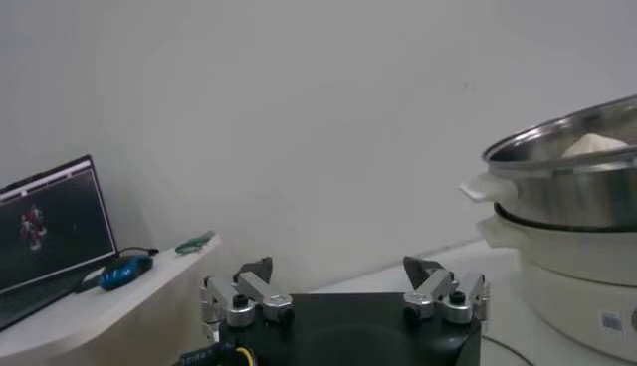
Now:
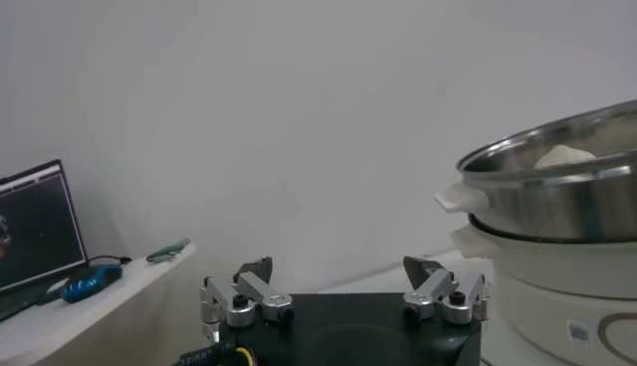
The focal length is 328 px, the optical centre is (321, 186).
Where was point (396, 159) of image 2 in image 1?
[417, 151]
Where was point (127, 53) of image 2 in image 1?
[152, 51]
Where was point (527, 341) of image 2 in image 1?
[554, 332]
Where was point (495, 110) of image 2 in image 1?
[519, 100]
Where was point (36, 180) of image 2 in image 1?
[68, 175]
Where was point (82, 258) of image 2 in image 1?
[112, 249]
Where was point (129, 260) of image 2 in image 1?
[157, 251]
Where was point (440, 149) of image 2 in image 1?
[462, 140]
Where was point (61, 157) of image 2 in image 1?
[91, 153]
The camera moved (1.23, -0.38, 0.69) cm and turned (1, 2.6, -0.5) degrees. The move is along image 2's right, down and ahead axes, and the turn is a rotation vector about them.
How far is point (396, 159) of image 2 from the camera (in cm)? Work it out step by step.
Same point in image 1: (417, 151)
Lens distortion: small
With the camera's turn undone = (417, 151) rotated by (-1, -2.6, 0.5) degrees = (401, 158)
Disparity in x = 401 - 396 = 5 px, too small to triangulate
Estimated depth ≈ 69.2 cm
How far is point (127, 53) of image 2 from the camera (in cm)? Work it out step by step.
Same point in image 1: (152, 51)
Lens distortion: small
With the camera's turn undone = (152, 51) rotated by (-1, -2.6, 0.5) degrees = (135, 53)
Disparity in x = 135 - 127 = 8 px, too small to triangulate
Estimated depth ≈ 70.5 cm
